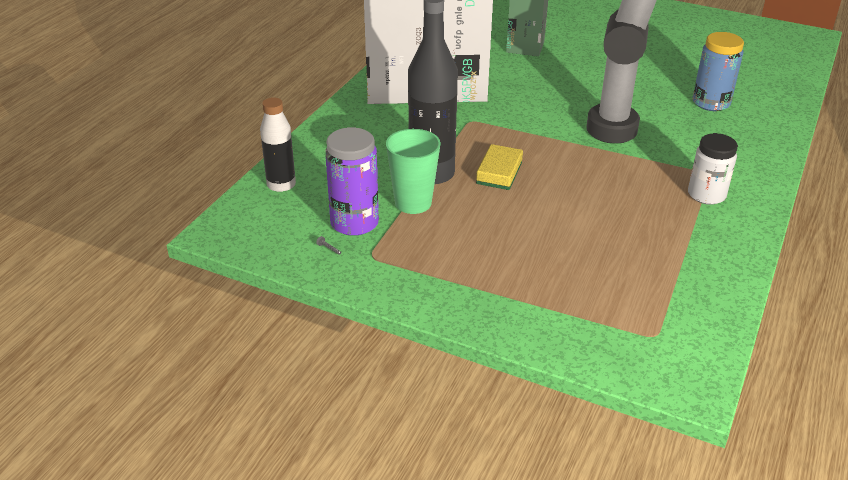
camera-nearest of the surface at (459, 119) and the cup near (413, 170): cup near (413, 170)
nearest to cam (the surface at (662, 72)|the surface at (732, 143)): surface at (732, 143)
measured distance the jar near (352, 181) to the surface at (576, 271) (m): 0.35
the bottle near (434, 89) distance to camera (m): 1.39
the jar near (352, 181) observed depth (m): 1.33
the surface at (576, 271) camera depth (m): 1.34
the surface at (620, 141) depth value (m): 1.60
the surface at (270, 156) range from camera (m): 1.45
